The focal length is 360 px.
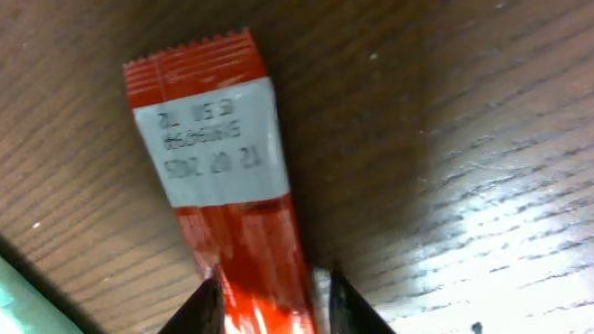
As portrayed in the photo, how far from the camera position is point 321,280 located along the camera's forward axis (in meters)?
0.096

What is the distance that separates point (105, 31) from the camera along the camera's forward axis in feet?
0.259

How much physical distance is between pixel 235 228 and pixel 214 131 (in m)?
0.022

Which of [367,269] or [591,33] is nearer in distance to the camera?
[591,33]

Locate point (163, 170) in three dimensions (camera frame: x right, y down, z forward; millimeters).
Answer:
(-29, 1, 77)

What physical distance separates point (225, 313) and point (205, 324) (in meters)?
0.019

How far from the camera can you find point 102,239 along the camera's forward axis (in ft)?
0.337

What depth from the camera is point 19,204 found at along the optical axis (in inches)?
4.06

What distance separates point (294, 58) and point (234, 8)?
16 mm

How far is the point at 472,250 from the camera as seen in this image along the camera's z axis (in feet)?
0.280

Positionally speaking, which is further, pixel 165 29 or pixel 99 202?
pixel 99 202

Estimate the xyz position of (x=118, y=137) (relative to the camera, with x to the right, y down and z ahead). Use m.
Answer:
(-0.045, -0.007, 0.089)

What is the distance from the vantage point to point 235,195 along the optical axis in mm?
76

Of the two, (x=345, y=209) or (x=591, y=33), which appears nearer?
(x=591, y=33)

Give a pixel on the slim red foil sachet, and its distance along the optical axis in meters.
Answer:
(211, 133), 0.072 meters

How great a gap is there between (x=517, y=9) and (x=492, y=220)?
42 mm

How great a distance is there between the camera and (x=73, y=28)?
80 millimetres

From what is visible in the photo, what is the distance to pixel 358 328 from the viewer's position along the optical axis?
6.7 centimetres
